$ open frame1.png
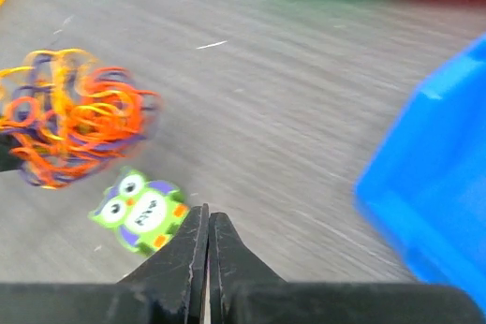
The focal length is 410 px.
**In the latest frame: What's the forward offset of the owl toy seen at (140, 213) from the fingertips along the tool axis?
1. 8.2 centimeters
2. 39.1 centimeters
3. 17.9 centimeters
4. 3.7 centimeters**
1.

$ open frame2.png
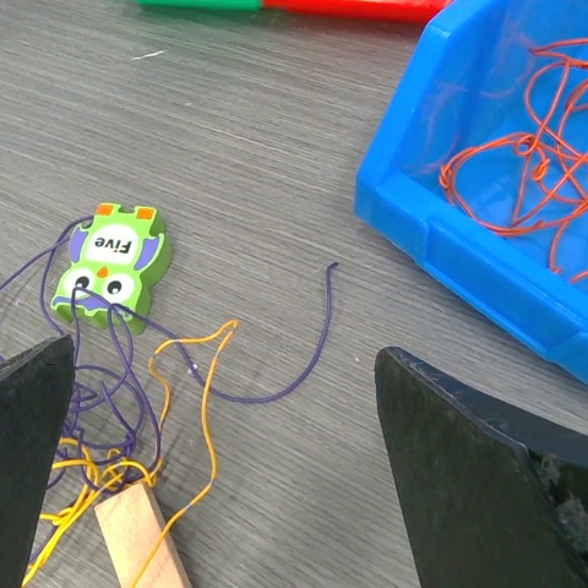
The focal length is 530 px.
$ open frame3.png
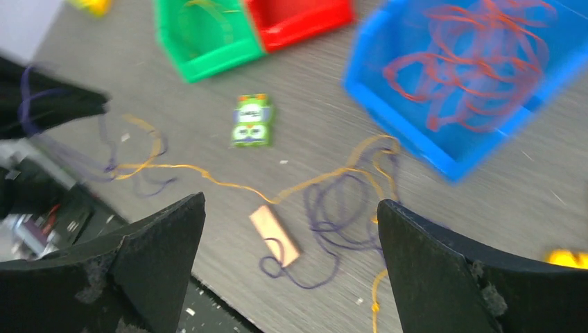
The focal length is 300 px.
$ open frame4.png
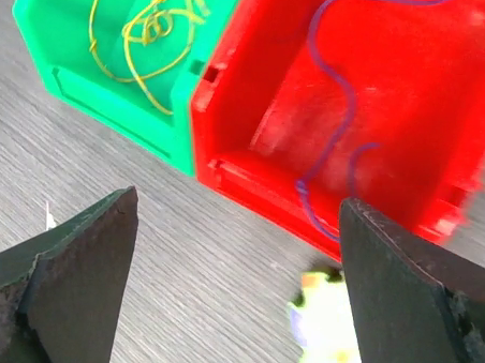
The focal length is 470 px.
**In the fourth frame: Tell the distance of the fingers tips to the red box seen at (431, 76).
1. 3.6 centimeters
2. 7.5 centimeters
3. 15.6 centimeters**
3.

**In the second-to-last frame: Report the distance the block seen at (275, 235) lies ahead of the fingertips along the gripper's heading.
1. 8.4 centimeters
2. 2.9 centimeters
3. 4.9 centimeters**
1.

